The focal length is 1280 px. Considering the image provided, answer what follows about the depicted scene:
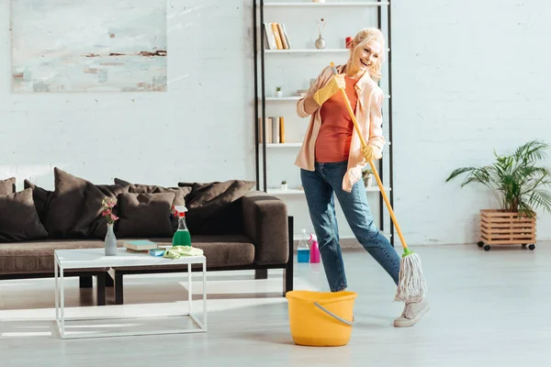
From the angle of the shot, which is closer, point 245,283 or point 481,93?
point 245,283

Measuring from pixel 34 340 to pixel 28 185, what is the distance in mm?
2227

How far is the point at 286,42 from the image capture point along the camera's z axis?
34.5 ft

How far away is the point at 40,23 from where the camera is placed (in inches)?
409

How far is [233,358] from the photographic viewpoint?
18.5ft

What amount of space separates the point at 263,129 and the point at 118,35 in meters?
1.42

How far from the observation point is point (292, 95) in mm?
10868

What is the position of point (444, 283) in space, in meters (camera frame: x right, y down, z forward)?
(1.11, 0.65, 8.42)

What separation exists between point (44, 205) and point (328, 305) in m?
2.89

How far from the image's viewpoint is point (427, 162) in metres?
11.3

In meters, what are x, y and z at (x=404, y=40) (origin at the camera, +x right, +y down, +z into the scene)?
(1.12, -1.24, 11.11)

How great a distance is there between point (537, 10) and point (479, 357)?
20.5ft

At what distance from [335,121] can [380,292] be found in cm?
166

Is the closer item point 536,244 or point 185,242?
point 185,242

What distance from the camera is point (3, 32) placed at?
10.4 metres

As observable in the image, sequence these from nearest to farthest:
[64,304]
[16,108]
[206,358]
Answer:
[206,358] < [64,304] < [16,108]

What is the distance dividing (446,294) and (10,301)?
2.64 metres

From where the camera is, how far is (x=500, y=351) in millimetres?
5770

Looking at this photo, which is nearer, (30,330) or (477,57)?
(30,330)

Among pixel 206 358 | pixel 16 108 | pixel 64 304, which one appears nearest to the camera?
pixel 206 358

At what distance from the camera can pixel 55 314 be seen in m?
7.08

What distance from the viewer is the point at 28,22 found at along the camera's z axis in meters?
10.4

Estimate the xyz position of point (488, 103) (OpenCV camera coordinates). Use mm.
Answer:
(1868, -706, 11270)
